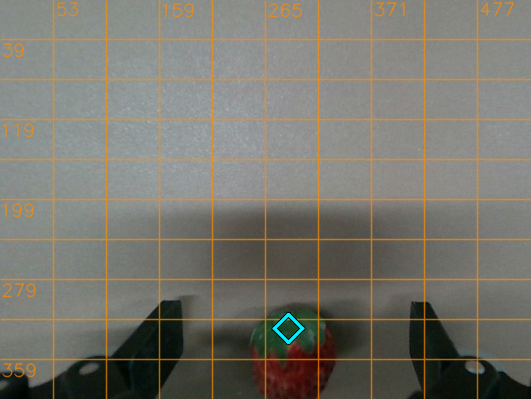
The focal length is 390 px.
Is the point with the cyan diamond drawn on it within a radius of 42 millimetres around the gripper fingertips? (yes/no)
Yes.
